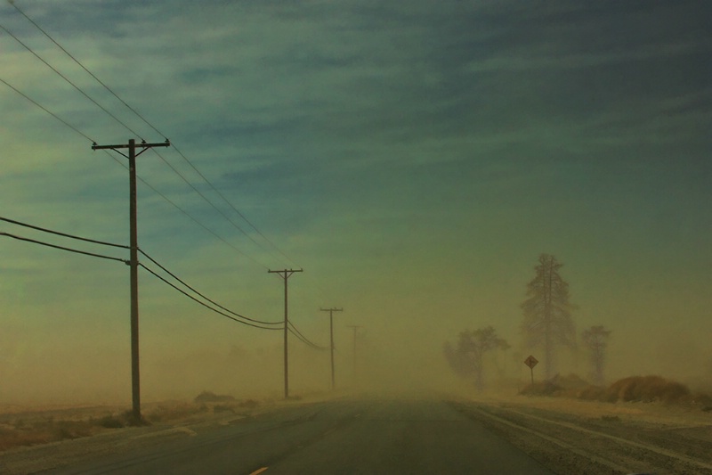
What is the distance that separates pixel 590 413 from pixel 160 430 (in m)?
20.4

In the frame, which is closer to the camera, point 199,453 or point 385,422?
point 199,453

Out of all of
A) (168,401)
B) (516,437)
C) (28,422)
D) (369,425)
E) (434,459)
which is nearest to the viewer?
(434,459)

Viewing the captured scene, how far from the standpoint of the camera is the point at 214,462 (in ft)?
47.0

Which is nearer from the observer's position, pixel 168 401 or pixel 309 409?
pixel 309 409

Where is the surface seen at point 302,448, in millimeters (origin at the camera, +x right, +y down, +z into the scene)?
(-1371, 5372, 16938)

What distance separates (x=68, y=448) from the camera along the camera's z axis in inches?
761

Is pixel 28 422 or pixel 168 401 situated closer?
pixel 28 422

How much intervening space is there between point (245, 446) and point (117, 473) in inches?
203

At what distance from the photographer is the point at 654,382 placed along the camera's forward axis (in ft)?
129

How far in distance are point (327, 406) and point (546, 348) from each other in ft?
142

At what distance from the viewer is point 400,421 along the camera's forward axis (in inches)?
1081

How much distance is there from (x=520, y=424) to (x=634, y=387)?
64.7 feet

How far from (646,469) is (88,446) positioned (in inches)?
610

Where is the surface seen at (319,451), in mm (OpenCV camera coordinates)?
(-899, 5199, 16188)

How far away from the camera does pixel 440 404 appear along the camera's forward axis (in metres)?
46.5

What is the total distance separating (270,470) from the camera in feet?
42.6

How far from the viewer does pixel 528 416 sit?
101 ft

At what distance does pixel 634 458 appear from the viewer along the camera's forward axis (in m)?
14.4

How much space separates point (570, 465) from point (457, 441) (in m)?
5.37

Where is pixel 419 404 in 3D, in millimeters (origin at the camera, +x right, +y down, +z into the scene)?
(4425, 11574, 46250)

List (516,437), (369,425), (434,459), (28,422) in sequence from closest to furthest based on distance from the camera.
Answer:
(434,459) < (516,437) < (369,425) < (28,422)

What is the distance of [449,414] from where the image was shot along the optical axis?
3192 cm
